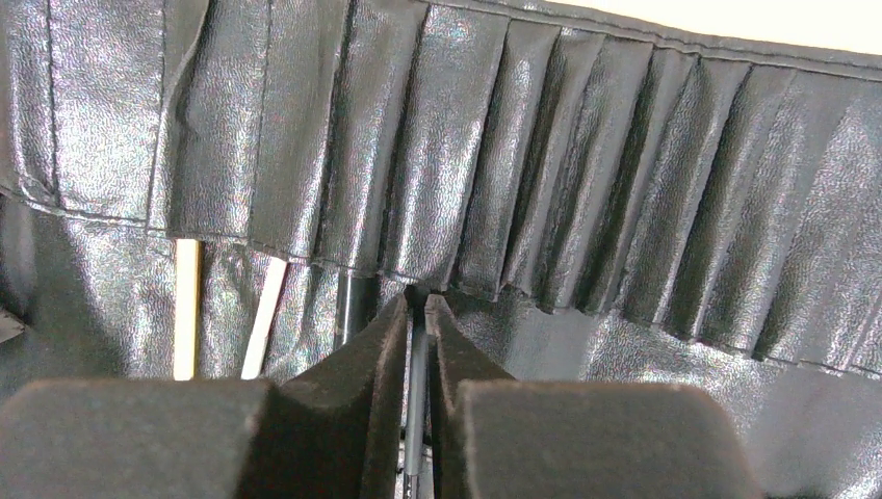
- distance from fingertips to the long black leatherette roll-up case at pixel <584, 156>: 7 cm.
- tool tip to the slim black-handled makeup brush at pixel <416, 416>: 4 cm.
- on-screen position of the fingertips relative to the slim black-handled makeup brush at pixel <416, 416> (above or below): Above.
